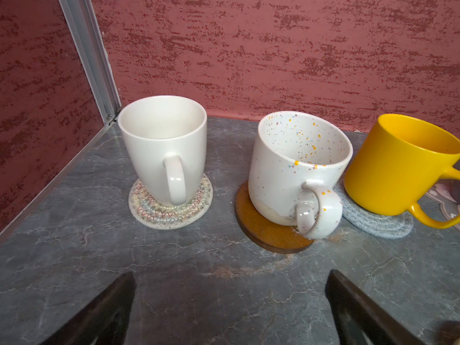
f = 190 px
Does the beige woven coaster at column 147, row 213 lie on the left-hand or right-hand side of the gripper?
Left
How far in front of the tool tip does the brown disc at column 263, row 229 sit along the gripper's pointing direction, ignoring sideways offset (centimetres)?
10.6 centimetres
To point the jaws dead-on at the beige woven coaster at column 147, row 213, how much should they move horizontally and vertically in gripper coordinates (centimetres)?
Left: 9.7 centimetres, then down: 5.7 centimetres
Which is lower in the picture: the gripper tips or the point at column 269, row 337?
The point at column 269, row 337
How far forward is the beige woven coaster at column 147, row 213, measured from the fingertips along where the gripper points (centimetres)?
12.2 centimetres
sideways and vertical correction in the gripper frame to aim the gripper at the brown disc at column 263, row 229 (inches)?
Right: 1.5 inches, then down: 2.6 inches
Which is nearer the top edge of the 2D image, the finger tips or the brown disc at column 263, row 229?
The brown disc at column 263, row 229
